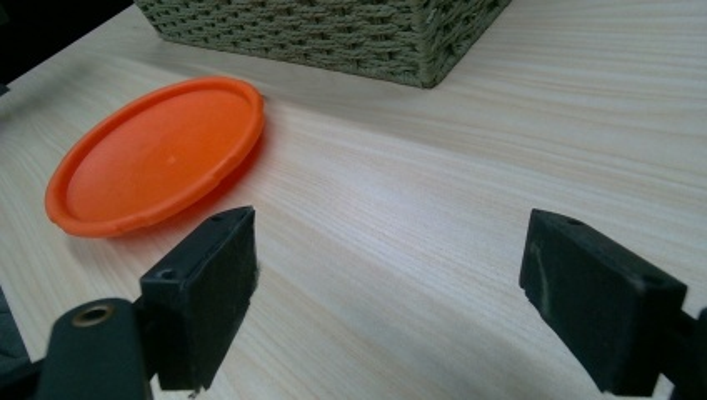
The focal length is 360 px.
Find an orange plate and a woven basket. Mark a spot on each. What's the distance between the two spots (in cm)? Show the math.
Orange plate: pixel (155, 155), depth ≈ 26.2 cm
Woven basket: pixel (396, 40), depth ≈ 21.2 cm
Gap across the image ≈ 17.9 cm
Depth gap = 26.2 - 21.2 = 5.0 cm
Distance = √(gap across the image² + depth gap²) = √(17.9² + 5.0²) = 18.6 cm
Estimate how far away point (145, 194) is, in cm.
23.7
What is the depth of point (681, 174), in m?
0.144
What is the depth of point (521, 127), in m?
0.184
